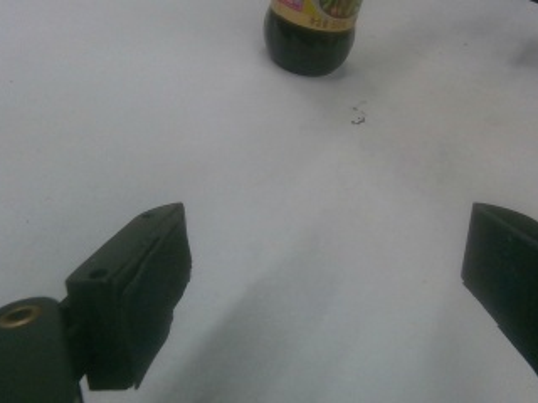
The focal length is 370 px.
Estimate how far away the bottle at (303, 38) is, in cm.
25.8
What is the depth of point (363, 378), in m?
0.137
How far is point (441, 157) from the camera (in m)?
0.235
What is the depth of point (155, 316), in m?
0.075
